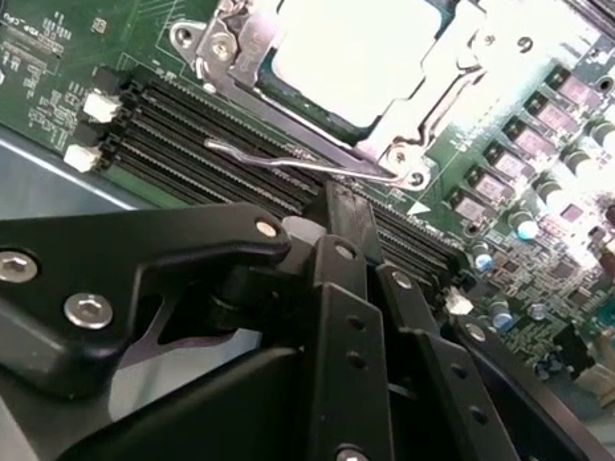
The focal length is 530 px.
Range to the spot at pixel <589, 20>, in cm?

It's about 16.7 centimeters away.

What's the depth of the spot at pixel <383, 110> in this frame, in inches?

About 7.0 inches from the camera.

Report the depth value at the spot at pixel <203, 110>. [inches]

I'd say 7.2 inches.

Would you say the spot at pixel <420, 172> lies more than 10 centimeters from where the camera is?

yes

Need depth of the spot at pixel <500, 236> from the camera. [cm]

20.8 centimeters, roughly.

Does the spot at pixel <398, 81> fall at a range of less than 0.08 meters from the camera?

no

